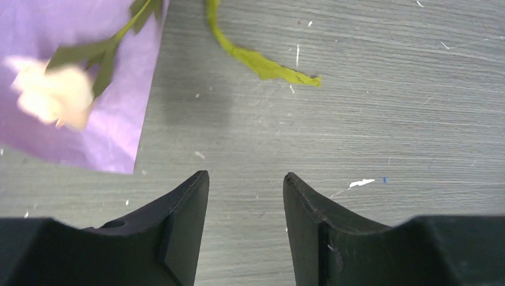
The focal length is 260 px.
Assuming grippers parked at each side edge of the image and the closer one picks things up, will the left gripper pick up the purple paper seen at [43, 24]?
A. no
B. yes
B.
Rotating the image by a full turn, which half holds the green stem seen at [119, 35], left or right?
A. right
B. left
B.
